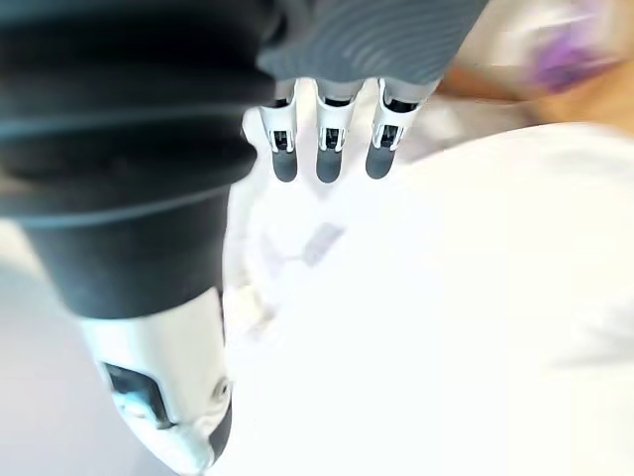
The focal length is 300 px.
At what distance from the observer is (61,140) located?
0.046 metres

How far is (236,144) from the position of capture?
63 mm

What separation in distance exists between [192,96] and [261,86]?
1.8cm

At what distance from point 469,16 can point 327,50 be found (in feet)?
0.117

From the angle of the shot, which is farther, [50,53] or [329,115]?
[329,115]

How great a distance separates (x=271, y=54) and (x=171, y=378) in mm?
78

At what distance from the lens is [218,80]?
5.0 centimetres

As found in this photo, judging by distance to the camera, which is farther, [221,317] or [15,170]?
[221,317]

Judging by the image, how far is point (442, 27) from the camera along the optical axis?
7.0cm

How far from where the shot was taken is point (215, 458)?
0.309 feet

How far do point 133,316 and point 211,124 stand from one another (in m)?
0.042

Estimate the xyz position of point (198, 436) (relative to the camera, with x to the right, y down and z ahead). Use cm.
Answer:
(-3.0, 5.1, 8.0)

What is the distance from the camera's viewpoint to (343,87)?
119mm

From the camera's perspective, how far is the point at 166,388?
72mm

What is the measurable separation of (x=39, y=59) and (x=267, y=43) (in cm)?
4.0

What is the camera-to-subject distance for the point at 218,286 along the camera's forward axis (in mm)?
76

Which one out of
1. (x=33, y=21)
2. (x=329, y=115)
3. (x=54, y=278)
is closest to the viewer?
(x=33, y=21)

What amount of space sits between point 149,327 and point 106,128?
1.58 inches

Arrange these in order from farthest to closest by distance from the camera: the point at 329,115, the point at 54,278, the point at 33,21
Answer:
the point at 329,115, the point at 54,278, the point at 33,21

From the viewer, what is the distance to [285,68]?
0.072 m

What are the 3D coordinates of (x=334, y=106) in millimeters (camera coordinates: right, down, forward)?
(13, -73, 152)

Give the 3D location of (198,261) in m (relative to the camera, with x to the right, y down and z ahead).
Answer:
(-0.024, 0.003, 0.066)

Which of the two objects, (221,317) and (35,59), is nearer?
(35,59)
